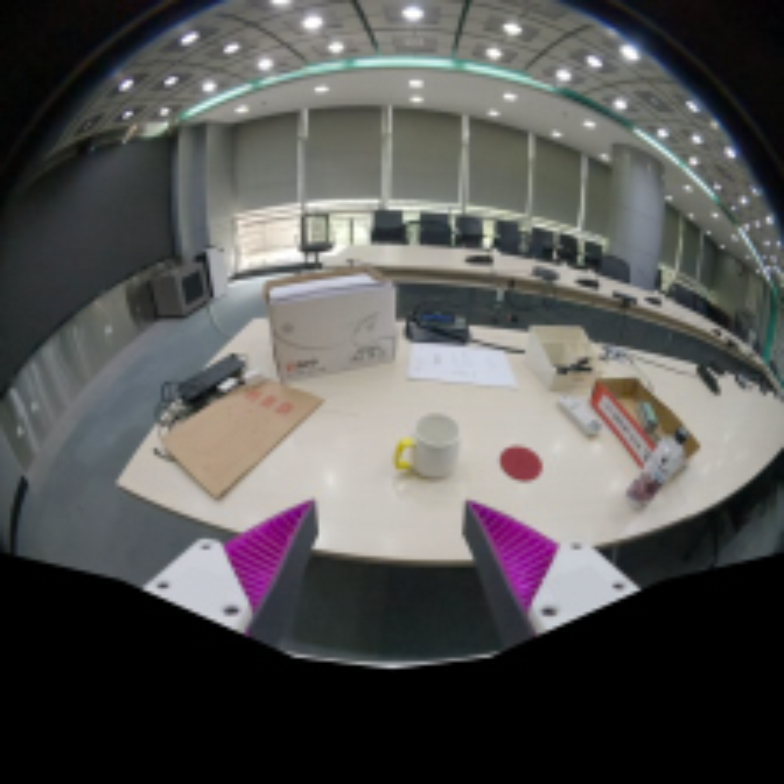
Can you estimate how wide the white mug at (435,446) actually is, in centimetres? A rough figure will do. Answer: About 10 cm across.
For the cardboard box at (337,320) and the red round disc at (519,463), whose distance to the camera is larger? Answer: The farther one is the cardboard box.
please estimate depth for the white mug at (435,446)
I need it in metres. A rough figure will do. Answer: 0.48 m, roughly.
